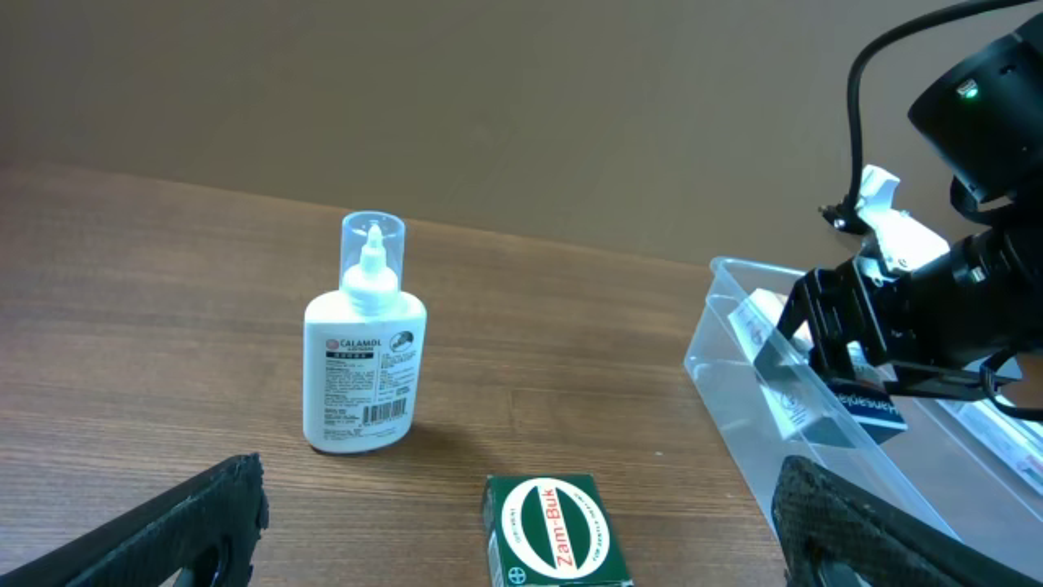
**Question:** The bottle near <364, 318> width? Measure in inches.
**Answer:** To grasp the bottle near <364, 318>, the gripper must open about 2.4 inches.

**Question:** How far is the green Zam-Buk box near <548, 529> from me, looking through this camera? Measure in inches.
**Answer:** The distance between the lens and the green Zam-Buk box near <548, 529> is 10.3 inches.

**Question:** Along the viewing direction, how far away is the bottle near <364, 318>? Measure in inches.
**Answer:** Along the camera's viewing axis, the bottle near <364, 318> is 10.3 inches out.

